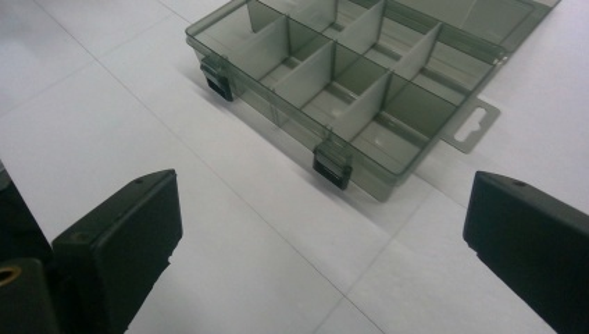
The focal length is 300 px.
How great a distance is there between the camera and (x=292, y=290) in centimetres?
17.5

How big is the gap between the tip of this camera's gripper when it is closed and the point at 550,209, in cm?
6.7

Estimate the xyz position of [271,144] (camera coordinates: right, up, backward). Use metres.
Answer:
(-0.017, 0.017, -0.227)

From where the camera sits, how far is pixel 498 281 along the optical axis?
17.0cm

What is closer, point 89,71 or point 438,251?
point 438,251

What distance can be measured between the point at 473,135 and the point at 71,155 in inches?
11.21

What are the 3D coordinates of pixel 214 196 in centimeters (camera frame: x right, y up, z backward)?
(-5.5, -2.1, -20.8)

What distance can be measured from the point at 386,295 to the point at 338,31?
9.03 inches

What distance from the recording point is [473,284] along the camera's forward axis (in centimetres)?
17.1

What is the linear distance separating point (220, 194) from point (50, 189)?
0.418 feet

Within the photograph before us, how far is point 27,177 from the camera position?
0.741 ft

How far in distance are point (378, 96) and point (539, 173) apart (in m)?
0.12

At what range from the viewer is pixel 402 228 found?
0.19 meters

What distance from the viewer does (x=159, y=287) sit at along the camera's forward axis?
7.08 inches

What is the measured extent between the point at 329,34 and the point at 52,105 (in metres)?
0.26

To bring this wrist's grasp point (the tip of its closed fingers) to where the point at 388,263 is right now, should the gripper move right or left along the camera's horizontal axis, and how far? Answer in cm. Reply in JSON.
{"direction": "right", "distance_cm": 4.7}

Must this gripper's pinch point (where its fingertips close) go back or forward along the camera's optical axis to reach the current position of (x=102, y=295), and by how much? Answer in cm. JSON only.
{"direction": "back", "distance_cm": 5.3}

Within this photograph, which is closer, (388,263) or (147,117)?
(388,263)

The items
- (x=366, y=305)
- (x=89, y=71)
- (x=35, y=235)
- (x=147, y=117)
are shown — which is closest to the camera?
(x=366, y=305)

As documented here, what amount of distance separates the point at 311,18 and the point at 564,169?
0.22 m

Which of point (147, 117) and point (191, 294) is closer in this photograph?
point (191, 294)

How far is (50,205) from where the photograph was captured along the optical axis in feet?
0.70

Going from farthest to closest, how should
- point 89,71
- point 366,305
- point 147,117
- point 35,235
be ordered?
point 89,71, point 147,117, point 35,235, point 366,305

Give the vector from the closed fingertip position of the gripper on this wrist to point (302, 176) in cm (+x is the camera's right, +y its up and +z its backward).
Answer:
(-0.3, 0.0, -9.9)

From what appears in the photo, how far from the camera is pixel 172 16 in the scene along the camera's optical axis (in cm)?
31.6

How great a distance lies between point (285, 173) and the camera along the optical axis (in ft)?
0.70

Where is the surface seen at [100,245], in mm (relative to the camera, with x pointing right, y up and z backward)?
(-37, -15, -58)
